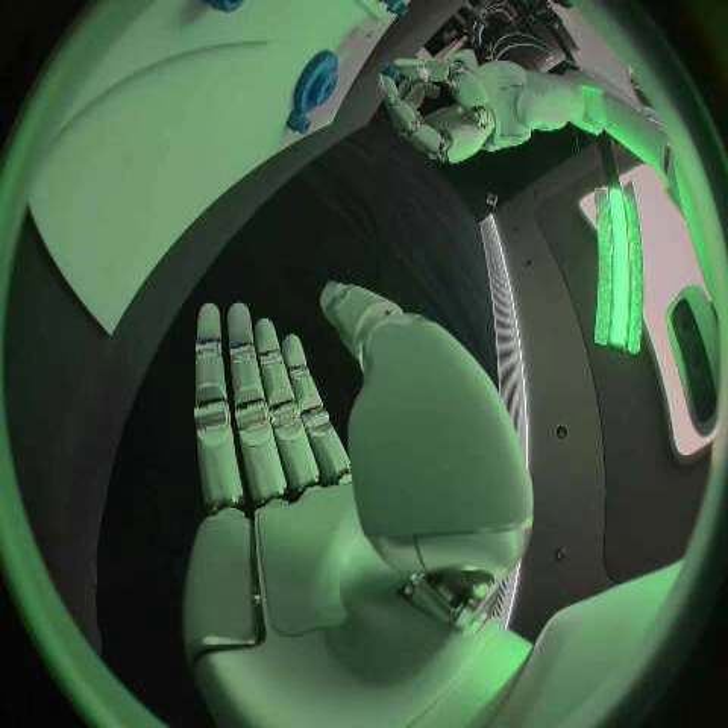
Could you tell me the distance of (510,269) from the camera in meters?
1.81

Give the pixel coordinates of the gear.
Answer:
(314, 87)

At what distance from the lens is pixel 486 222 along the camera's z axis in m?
2.35

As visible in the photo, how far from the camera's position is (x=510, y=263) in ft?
6.00

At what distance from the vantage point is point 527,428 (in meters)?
1.22

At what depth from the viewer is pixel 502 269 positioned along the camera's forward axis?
6.244 ft

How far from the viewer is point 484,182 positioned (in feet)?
6.57

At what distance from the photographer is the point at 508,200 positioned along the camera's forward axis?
6.654ft
